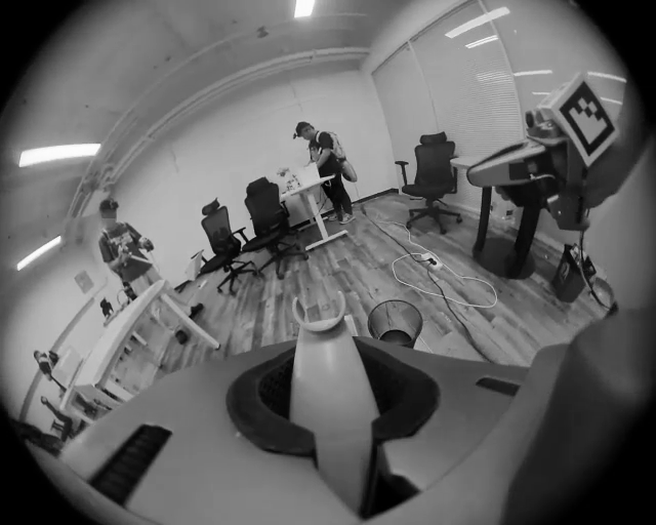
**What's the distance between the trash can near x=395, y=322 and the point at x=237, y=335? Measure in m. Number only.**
1.28

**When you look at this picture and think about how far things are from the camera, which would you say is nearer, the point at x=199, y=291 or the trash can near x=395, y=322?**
trash can near x=395, y=322

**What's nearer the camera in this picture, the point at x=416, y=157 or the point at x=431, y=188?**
point at x=431, y=188

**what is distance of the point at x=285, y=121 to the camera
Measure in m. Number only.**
2.05

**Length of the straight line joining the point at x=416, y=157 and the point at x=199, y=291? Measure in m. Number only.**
3.98

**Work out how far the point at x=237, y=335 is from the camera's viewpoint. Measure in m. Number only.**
1.18

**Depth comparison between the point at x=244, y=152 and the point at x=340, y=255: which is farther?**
point at x=244, y=152

